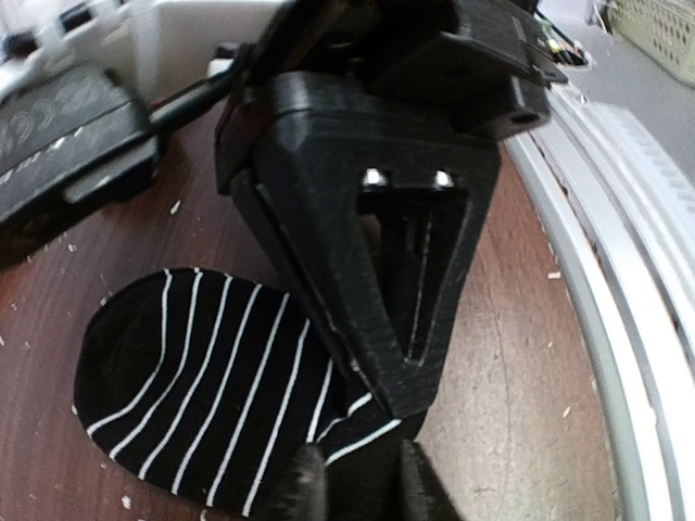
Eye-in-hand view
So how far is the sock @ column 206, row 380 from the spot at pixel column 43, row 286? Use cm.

Approximately 12.6 centimetres

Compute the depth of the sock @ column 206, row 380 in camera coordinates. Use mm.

Approximately 112 millimetres

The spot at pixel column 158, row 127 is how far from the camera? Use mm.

Approximately 69 millimetres

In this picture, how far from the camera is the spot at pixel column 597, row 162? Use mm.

Approximately 182 millimetres

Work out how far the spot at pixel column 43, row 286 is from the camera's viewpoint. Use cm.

Approximately 14.7 centimetres

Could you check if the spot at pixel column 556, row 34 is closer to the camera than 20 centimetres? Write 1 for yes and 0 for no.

0

